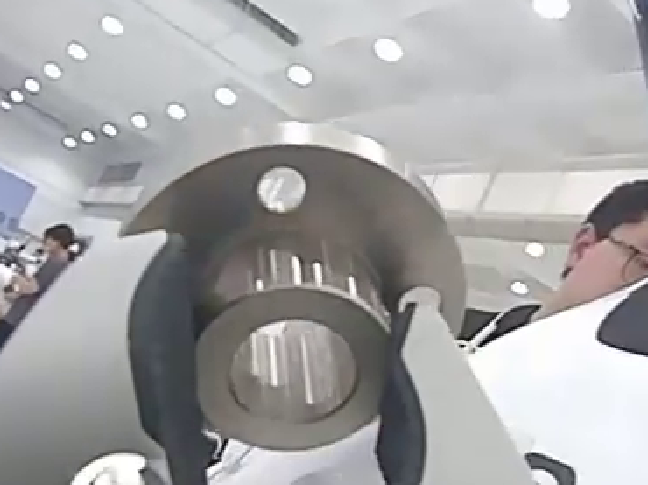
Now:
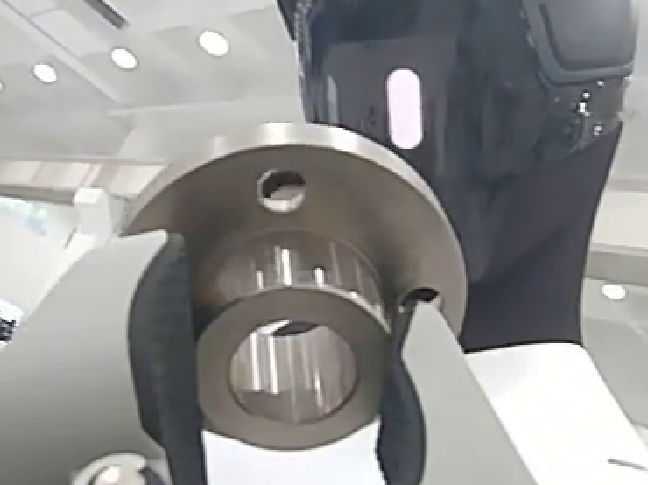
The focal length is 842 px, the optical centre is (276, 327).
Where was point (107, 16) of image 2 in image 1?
[282, 35]
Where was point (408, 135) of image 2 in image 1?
out of view
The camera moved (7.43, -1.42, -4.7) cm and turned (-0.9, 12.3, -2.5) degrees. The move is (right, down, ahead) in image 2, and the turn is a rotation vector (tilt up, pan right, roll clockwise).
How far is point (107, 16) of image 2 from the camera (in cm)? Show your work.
Match in image 1: (282, 35)
Lens distortion: small
Without the rotation = (282, 35) rotated by (0.9, -12.3, 2.5) degrees = (112, 10)
Parallax in y = 10 - 16 = -6 px, too small to triangulate
Depth ≈ 794.5 cm
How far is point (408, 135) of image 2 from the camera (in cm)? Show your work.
Match in image 1: out of view, so can't triangulate
Depth ≈ 40.2 cm
